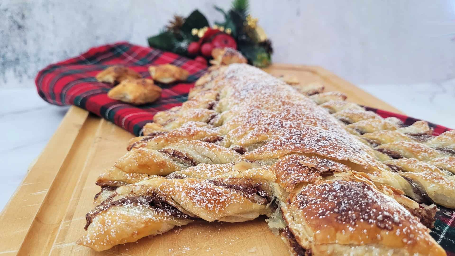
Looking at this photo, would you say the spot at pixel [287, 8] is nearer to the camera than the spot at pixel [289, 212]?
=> Nope.
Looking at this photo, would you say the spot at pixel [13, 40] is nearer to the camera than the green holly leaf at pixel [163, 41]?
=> Yep.
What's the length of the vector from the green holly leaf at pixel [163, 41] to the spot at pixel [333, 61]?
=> Straight-line distance, the green holly leaf at pixel [163, 41] to the spot at pixel [333, 61]: 322 mm.
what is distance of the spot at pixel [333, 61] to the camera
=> The camera's distance to the spot at pixel [333, 61] comes out to 752 mm.
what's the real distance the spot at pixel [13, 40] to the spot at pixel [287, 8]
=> As the crow flies, the spot at pixel [13, 40] to the spot at pixel [287, 8] is 438 mm.
